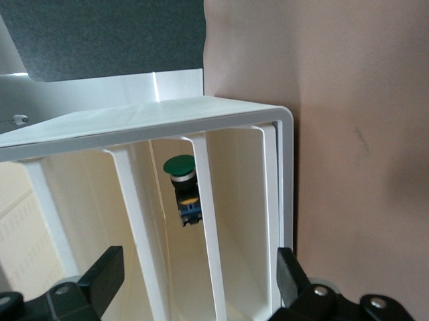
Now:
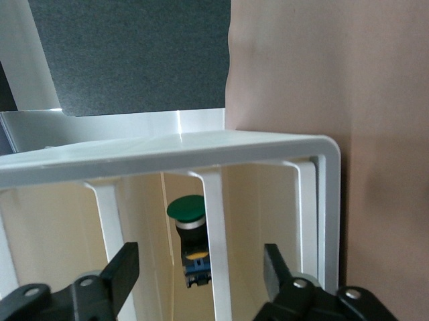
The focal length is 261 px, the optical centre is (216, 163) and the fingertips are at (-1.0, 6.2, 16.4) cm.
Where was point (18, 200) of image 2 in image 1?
[51, 164]
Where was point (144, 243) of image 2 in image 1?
[146, 195]
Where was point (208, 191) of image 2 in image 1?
[197, 151]
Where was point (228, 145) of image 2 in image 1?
[211, 115]
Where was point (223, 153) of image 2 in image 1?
[207, 122]
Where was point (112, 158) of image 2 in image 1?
[125, 129]
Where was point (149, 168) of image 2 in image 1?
[152, 136]
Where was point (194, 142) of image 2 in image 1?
[182, 112]
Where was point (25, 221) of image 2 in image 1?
[57, 180]
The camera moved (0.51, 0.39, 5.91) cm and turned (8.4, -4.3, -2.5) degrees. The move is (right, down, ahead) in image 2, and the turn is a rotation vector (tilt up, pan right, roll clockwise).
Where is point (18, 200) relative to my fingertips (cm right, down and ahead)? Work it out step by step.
In image 1: (51, 164)
Lens distortion: small
With the camera's turn undone = (51, 164) rotated by (-8.4, 4.3, 2.5) degrees = (75, 195)
Parallax in x = 75 - 18 = 57 px
Pixels from centre = 75 - 216 = -141 px
Depth = (focal length * move right - pixels from centre * move ahead) / parallax = (261 * 0.51 - (-141) * 5.91) / 57 = (133.11 - (-833.31)) / 57 = 966.42 / 57 = 17.0 cm
Right of the camera ~ -13.1 cm
Down from the camera ~ 2.4 cm
From the fingertips = (right, down, depth) - fingertips = (-13.1, 2.4, 17.0) - (-1.0, 6.2, 16.4) = (-12.1, -3.8, 0.6) cm
If I closed now, would that point be between the fingertips? no
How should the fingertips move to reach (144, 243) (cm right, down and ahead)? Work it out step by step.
In image 1: (146, 195)
Lens distortion: small
With the camera's turn undone = (146, 195) rotated by (-8.4, 4.3, 2.5) degrees = (163, 231)
Parallax in x = 163 - 144 = 19 px
Pixels from centre = 163 - 216 = -53 px
Depth = (focal length * move right - pixels from centre * move ahead) / parallax = (261 * 0.51 - (-53) * 5.91) / 19 = (133.11 - (-313.23)) / 19 = 446.34 / 19 = 23.5 cm
Right of the camera = (x - centre x) * depth / focal length = (144 - 216) * 23.5 / 261 = -6.5 cm
Down from the camera = (y - centre y) * depth / focal length = (243 - 163) * 23.5 / 261 = 7.2 cm
From the fingertips = (right, down, depth) - fingertips = (-6.5, 7.2, 23.5) - (-1.0, 6.2, 16.4) = (-5.5, 1.0, 7.1) cm
If I closed now, would that point be between the fingertips? no
